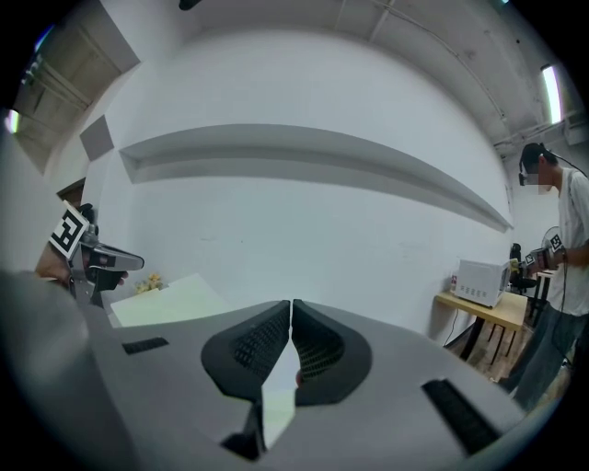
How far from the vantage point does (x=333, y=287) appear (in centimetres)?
60.6

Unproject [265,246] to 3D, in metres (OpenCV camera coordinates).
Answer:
(-0.125, 0.053, 0.582)

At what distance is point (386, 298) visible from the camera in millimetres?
635

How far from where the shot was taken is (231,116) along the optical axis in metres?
0.412

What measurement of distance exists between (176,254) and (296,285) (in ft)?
1.925

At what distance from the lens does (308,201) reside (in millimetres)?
606

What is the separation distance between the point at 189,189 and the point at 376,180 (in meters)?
0.943

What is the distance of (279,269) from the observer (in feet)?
1.916

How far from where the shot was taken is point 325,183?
0.616 metres

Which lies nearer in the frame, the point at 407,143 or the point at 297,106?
the point at 297,106

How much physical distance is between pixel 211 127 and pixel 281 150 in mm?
319

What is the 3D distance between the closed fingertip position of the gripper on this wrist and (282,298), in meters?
0.531

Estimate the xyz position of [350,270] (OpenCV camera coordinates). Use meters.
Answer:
(0.259, 0.175, 0.616)

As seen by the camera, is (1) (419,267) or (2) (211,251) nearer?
(2) (211,251)

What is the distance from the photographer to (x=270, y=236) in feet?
1.921

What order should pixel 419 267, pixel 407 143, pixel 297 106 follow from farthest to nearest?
pixel 419 267, pixel 407 143, pixel 297 106

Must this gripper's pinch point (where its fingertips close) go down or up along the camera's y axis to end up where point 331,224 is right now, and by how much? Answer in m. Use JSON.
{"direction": "up", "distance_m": 0.097}

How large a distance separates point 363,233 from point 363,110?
0.580 m

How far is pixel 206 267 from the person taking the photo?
0.552m

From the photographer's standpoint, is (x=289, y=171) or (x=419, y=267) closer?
(x=289, y=171)

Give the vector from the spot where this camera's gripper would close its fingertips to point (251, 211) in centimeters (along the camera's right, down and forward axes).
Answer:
(-18.0, -15.1, 47.5)

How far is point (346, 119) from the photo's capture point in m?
0.458

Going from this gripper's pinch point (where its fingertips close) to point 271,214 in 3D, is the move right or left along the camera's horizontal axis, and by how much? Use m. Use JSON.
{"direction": "left", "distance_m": 0.096}

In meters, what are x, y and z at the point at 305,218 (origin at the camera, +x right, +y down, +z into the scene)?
(0.044, -0.067, 0.602)

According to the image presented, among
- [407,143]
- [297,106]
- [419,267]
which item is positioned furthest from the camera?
[419,267]

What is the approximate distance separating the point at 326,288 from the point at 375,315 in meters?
0.351

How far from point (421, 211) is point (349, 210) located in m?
0.530
